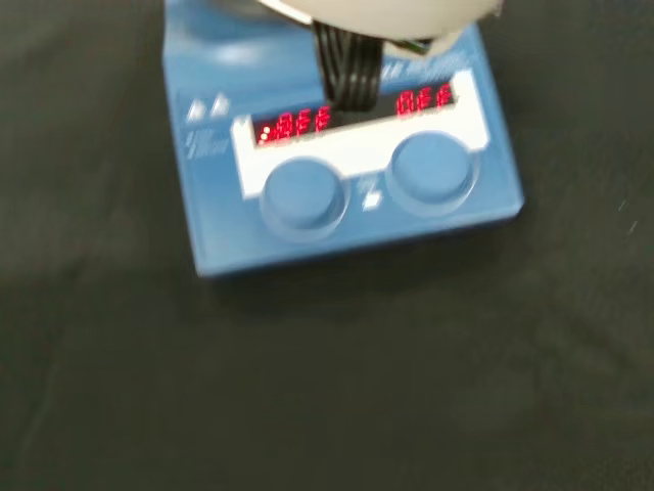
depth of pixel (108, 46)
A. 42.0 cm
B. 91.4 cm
A
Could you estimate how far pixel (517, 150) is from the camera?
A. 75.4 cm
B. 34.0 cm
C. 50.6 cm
B
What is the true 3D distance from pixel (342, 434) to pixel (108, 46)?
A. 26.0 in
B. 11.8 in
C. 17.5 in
B
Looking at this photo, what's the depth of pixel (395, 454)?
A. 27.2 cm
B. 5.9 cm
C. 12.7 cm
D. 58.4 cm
A
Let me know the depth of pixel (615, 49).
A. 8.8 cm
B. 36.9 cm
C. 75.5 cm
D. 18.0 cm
B
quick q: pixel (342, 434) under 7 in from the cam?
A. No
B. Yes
A
